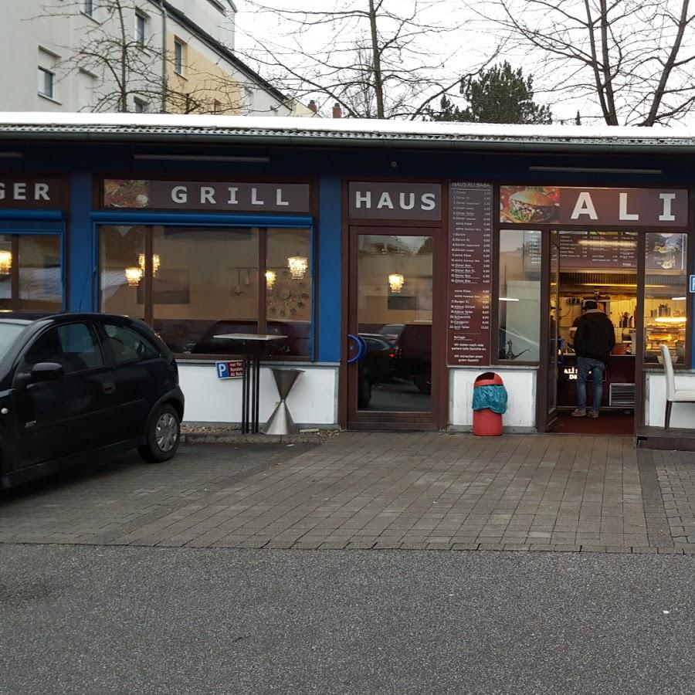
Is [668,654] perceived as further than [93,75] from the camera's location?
No

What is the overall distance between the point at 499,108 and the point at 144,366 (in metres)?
16.3

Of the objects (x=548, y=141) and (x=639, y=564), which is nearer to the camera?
(x=639, y=564)

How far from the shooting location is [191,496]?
7371 mm

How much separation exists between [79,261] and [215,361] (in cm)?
218

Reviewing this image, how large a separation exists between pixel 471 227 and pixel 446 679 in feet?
25.1

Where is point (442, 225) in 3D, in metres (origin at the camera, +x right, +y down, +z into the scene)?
(1.17, -1.50, 10.80)

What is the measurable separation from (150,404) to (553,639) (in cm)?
550

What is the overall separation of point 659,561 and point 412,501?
7.16 ft

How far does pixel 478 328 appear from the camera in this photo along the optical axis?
10.8 meters

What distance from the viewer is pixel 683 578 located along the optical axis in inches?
203

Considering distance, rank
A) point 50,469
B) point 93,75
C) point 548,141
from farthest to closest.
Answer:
point 93,75
point 548,141
point 50,469

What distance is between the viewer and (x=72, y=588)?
503 centimetres

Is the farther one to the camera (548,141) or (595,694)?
(548,141)

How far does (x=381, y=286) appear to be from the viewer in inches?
432

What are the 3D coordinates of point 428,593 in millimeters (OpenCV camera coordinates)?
(455, 1373, 4891)

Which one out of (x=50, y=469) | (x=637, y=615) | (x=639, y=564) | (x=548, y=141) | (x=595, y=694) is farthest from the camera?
(x=548, y=141)

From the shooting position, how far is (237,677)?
12.3 feet

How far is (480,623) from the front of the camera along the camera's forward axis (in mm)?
4418

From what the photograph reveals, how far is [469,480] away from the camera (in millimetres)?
7992

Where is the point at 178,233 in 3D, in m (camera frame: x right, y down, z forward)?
(-2.14, -1.44, 11.11)

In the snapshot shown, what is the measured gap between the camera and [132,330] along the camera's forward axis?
898cm

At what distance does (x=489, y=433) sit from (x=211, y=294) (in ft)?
12.7
